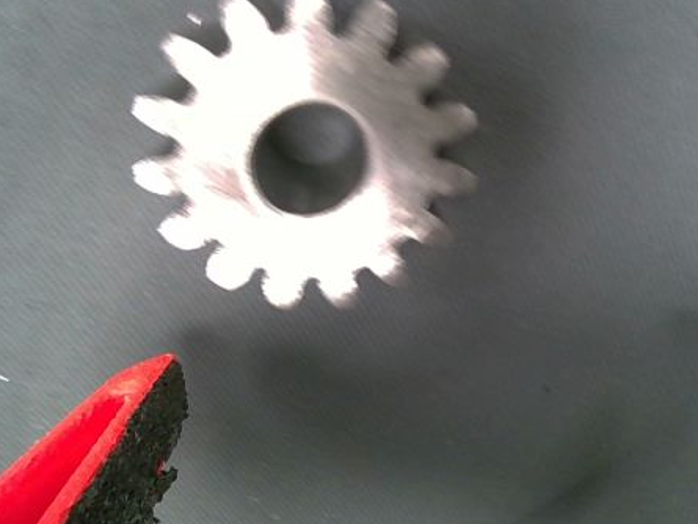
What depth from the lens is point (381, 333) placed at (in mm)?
119

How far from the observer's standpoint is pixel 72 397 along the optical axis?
0.121 meters

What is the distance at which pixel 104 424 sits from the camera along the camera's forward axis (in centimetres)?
8.6

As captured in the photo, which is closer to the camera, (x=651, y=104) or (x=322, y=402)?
(x=651, y=104)

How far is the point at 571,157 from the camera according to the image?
105mm

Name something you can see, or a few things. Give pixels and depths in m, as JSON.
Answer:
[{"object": "gear", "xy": [305, 163], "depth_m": 0.104}]

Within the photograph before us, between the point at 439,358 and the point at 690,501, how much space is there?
79mm

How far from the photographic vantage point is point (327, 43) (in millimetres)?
73

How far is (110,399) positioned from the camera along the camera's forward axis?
0.300ft

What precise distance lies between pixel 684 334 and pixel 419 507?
70 mm

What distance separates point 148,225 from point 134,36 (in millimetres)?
31

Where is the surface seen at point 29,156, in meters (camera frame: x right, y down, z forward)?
(-0.052, -0.017, 0.101)

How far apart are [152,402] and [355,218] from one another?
0.139 feet

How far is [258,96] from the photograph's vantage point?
75mm

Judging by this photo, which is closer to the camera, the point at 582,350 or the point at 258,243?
the point at 258,243

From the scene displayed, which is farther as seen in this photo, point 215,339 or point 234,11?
point 215,339

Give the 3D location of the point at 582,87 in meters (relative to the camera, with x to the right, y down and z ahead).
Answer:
(0.040, -0.030, 0.100)

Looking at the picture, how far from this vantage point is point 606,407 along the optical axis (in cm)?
12.9
